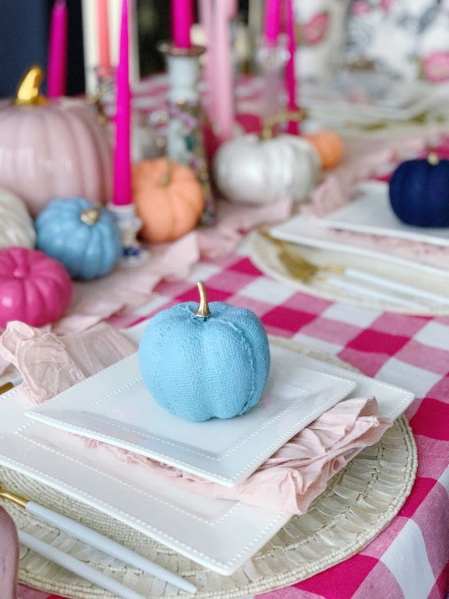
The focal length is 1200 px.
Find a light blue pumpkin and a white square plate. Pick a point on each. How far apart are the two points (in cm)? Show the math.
Light blue pumpkin: at (205, 360), depth ≈ 97.3 cm
White square plate: at (194, 441), depth ≈ 96.9 cm
Gap in the image plane ≈ 6.6 cm
Depth gap = 97.3 − 96.9 = 0.4 cm
Straight-line distance = √(gap in the image plane² + depth gap²) = √(6.6² + 0.4²) = 6.6 cm
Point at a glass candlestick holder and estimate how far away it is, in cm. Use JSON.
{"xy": [187, 118], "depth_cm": 148.3}
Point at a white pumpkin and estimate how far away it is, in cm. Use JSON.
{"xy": [266, 169], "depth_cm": 151.6}
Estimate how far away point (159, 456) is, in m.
0.939
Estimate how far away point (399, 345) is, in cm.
118.9
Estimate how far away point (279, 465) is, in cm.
94.8
